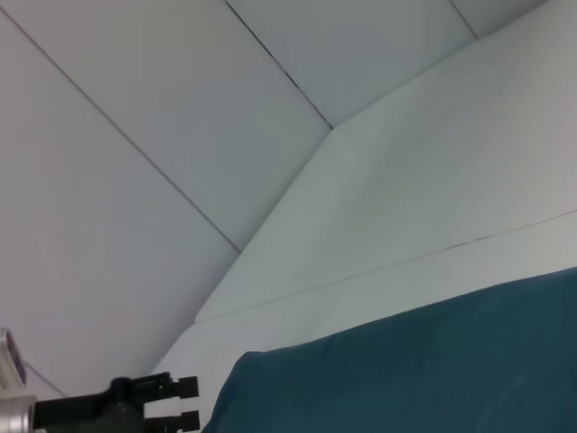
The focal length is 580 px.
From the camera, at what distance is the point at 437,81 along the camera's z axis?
3.454 ft

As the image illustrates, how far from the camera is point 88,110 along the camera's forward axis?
3.419ft

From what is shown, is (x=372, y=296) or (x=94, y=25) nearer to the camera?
(x=372, y=296)

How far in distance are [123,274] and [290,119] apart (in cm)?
48.8

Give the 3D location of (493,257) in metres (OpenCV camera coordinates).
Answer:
(0.178, 0.036, 0.511)

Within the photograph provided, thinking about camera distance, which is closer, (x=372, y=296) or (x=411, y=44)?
(x=372, y=296)

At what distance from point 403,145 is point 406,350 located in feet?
1.609

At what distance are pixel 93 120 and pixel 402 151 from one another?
546 mm

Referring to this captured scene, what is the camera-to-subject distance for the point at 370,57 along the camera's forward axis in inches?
46.22

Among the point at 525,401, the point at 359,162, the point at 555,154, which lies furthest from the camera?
the point at 359,162

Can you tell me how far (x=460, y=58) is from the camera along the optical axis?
41.67 inches

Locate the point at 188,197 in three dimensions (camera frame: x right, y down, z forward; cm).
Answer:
(-19.1, -3.7, 111.6)

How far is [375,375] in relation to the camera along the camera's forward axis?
0.493 metres

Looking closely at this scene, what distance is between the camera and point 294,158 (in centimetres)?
125.4

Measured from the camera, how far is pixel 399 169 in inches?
33.31

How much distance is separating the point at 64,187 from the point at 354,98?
61.6 cm

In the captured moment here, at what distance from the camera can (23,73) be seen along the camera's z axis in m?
0.996

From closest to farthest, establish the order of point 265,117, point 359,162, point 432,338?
point 432,338 < point 359,162 < point 265,117

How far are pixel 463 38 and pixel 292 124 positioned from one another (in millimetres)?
384

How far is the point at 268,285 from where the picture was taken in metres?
0.874

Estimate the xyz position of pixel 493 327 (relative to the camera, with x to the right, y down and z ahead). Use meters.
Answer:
(0.148, 0.080, 0.425)

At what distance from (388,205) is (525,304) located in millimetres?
362
